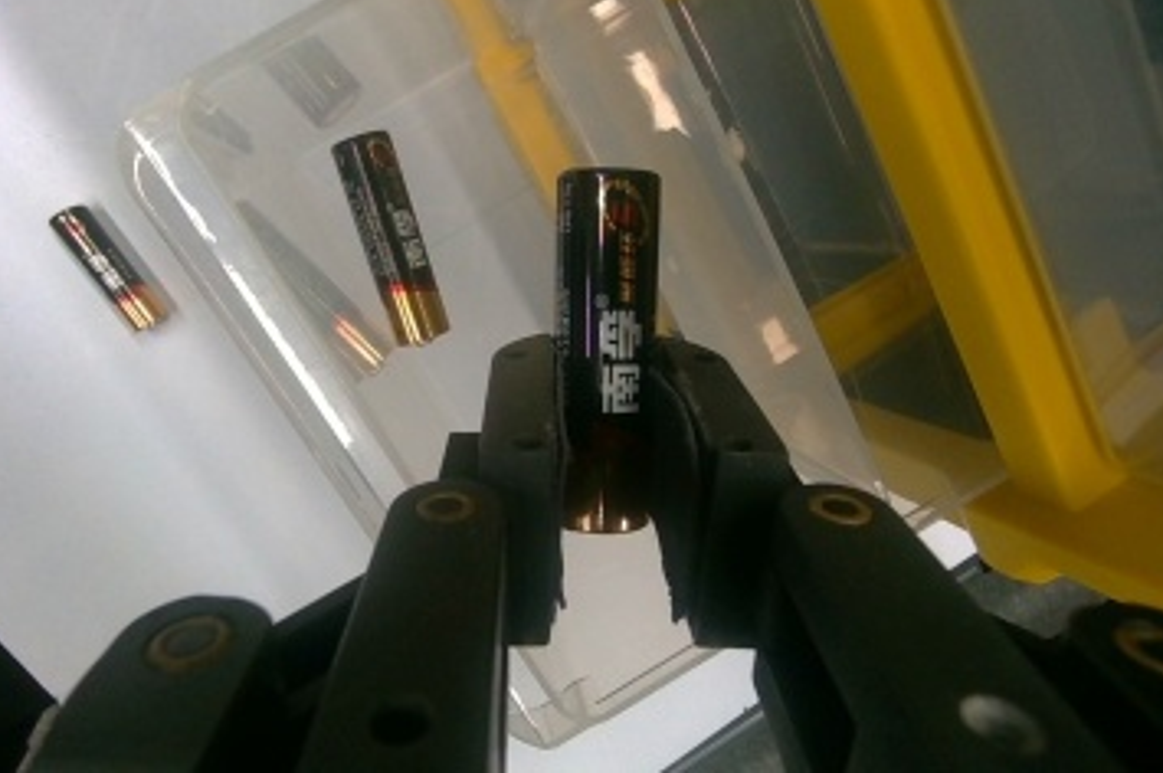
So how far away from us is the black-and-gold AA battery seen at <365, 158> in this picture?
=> 16.0 cm.
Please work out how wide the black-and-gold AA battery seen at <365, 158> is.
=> 1.3 cm.
